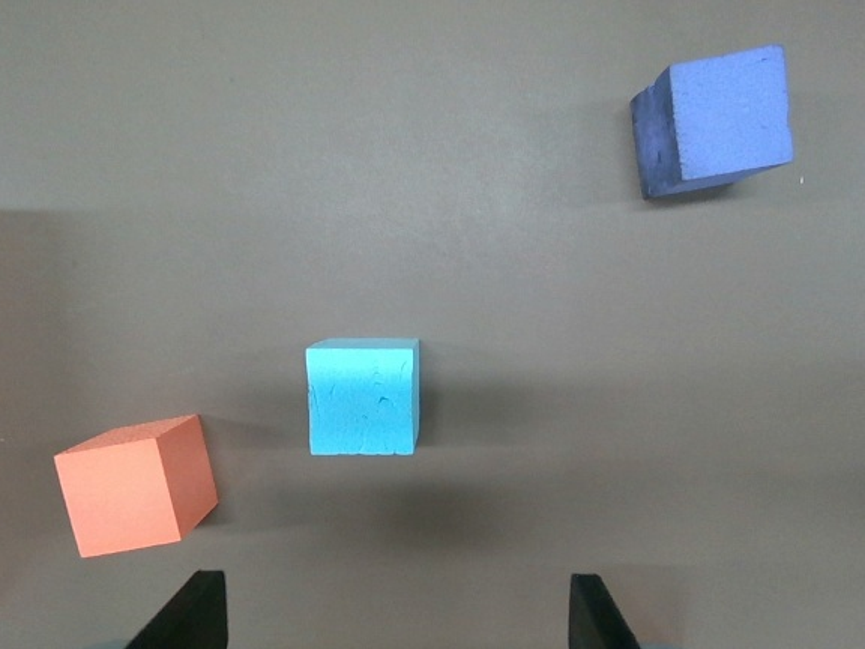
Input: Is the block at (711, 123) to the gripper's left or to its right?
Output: Right, no doubt.
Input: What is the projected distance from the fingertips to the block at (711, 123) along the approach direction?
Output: Roughly 14.8 centimeters.
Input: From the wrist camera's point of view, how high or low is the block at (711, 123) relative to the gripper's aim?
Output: Around 17.5 centimeters up, I think.
